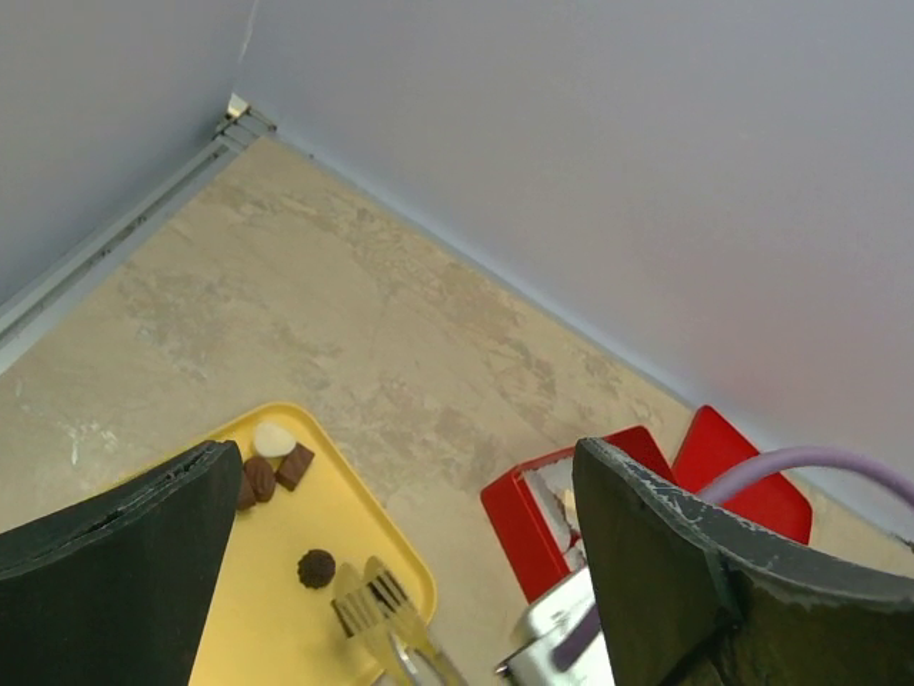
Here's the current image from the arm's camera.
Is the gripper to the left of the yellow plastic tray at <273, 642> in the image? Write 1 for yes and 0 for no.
0
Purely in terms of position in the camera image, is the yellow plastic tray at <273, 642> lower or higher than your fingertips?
lower
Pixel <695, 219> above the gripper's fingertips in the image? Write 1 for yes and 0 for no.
1
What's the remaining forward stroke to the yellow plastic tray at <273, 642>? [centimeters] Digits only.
5.5
